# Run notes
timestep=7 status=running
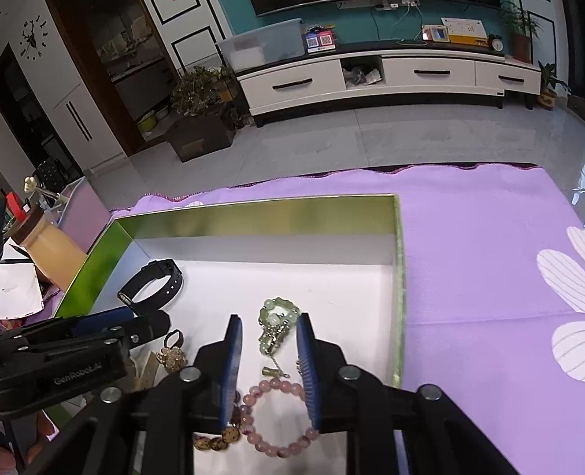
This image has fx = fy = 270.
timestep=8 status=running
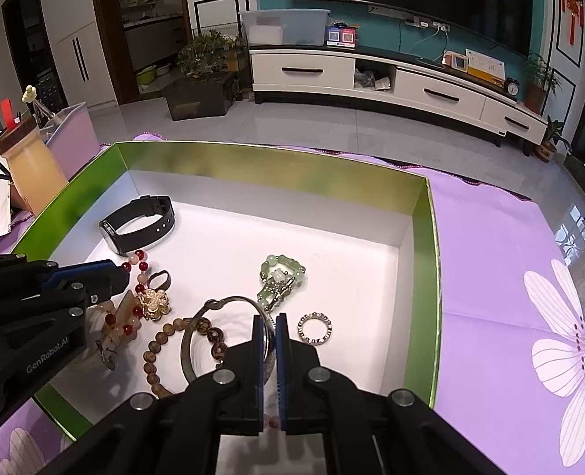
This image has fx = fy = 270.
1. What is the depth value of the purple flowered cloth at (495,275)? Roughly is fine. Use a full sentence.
Along the camera's viewing axis, the purple flowered cloth at (495,275) is 20 cm out.
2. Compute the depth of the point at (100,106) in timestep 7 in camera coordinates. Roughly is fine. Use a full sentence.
The point at (100,106) in timestep 7 has a depth from the camera of 183 cm.
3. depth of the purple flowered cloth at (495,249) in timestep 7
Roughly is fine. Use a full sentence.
From the lens, the purple flowered cloth at (495,249) in timestep 7 is about 20 cm away.
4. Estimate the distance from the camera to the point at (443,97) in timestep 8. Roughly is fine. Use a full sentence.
The point at (443,97) in timestep 8 is at a depth of 128 cm.
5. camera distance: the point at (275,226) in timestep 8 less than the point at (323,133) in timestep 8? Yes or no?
Yes
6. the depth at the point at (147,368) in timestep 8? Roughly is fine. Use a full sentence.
Relative to the camera, the point at (147,368) in timestep 8 sits at a depth of 14 cm.
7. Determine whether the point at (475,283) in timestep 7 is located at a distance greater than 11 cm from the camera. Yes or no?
Yes
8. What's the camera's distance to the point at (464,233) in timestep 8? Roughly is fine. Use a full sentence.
Relative to the camera, the point at (464,233) in timestep 8 sits at a depth of 23 cm.
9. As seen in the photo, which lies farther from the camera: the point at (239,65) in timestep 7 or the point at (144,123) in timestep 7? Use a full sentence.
Of the point at (239,65) in timestep 7 and the point at (144,123) in timestep 7, the more distant from the viewpoint is the point at (144,123) in timestep 7.
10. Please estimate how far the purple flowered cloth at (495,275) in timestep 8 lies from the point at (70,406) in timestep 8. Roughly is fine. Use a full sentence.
Measured in 3D, the distance from the purple flowered cloth at (495,275) in timestep 8 to the point at (70,406) in timestep 8 is 37 cm.
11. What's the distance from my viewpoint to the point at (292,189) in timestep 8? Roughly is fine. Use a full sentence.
The camera is separated from the point at (292,189) in timestep 8 by 21 cm.
